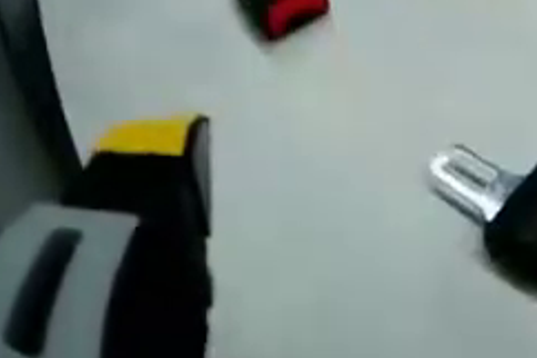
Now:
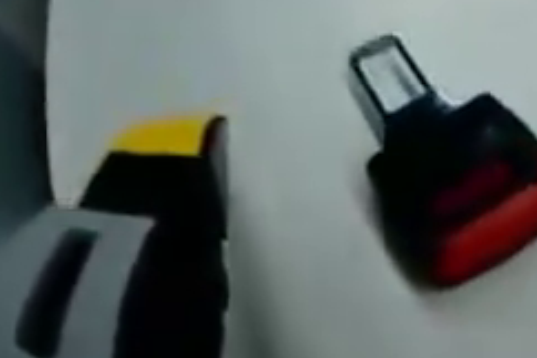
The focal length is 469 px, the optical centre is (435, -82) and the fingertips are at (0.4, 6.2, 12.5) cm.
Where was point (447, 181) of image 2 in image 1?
out of view
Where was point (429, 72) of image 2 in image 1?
[485, 162]
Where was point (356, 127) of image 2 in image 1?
[451, 213]
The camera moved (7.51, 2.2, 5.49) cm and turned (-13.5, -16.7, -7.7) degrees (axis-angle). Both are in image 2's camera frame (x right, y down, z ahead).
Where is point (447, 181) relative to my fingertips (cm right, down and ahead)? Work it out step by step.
Match in image 1: out of view, so can't triangulate
Depth: about 11.0 cm
Right of the camera: about 0.3 cm
Down from the camera: about 7.0 cm
Offset = (right, down, depth) - fingertips = (0.3, 7.0, 11.0) - (0.4, 6.2, 12.5) = (-0.1, 0.8, -1.5) cm
If I closed now, would that point be between the fingertips? yes
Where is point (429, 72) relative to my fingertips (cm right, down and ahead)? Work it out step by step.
Match in image 1: (485, 162)
Lens distortion: noticeable, but triangulation still works here
Corrected for the turn = (485, 162) rotated by (13.5, 16.7, 7.7) degrees = (594, 58)
Shift in x = 594 - 429 = 165 px
Pixels from centre = 594 - 435 = 159 px
Depth = (focal length * move right - pixels from centre * move ahead) / shift = (469 * 7.51 - 159 * 5.49) / 165 = (3522.19 - 872.91) / 165 = 2649.28 / 165 = 16.1 cm
Right of the camera: about -0.2 cm
Down from the camera: about 5.5 cm
Offset = (right, down, depth) - fingertips = (-0.2, 5.5, 16.1) - (0.4, 6.2, 12.5) = (-0.6, -0.7, 3.6) cm
If I closed now, would that point be between the fingertips? no
